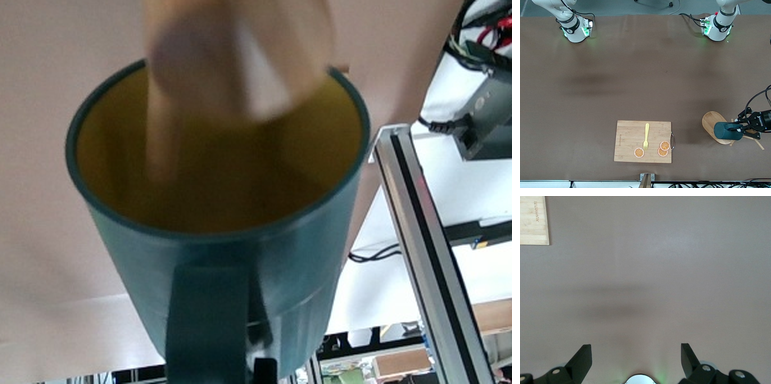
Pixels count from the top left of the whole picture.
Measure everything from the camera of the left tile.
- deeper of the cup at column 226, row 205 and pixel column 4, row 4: pixel column 4, row 4
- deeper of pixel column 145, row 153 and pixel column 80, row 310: pixel column 80, row 310
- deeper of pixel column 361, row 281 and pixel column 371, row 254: pixel column 361, row 281
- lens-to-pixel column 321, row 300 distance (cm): 15.1
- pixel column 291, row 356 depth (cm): 16.0
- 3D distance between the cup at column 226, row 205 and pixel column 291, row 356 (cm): 5.6
